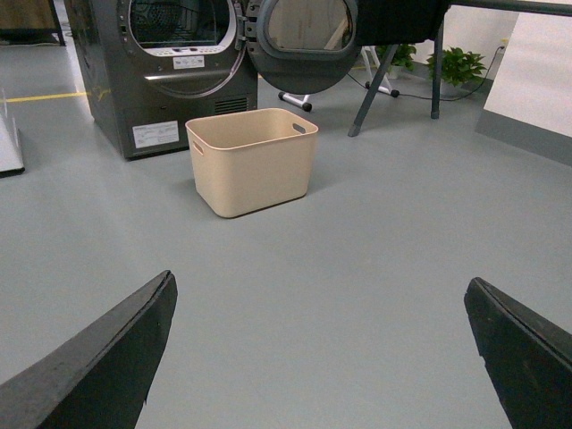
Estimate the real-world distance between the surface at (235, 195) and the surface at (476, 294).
1022 mm

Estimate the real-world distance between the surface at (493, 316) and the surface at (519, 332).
8 mm

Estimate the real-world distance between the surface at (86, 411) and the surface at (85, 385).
5 mm

